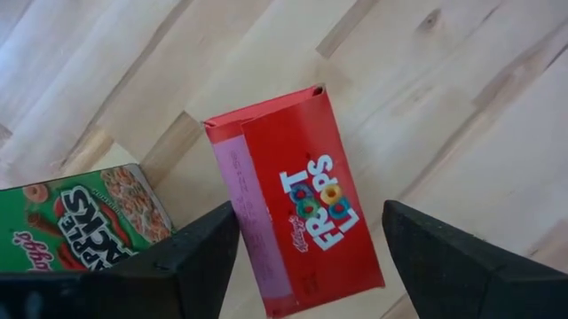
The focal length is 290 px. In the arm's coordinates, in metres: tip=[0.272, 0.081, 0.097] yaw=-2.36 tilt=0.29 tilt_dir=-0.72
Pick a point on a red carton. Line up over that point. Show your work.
Red carton: pixel (297, 225)
Going straight down, the gripper lands at: (313, 212)
Offset right in the image: about -0.006 m
Offset up in the image: about -0.001 m
Image right, in the arm's axes = (cos(yaw), sin(yaw)) = (cos(-2.36), sin(-2.36)) = (-0.710, -0.704)
Image up, in the arm's axes = (-sin(yaw), cos(yaw)) = (0.704, -0.710)
Move = offset right * image right + offset up * image up = -0.006 * (-0.710, -0.704) + (-0.001) * (0.704, -0.710) = (0.004, 0.005) m
Goal = tip + move = (0.272, 0.081) + (0.004, 0.005) = (0.276, 0.086) m
Length of the move = sqrt(0.004^2 + 0.005^2) = 0.006 m
Lined up to begin with (within 0.02 m)? 0.006 < 0.02, so yes
